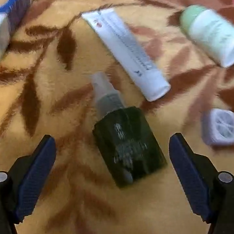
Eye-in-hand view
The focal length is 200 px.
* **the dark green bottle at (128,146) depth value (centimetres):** 12.1
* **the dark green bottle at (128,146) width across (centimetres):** 3.7
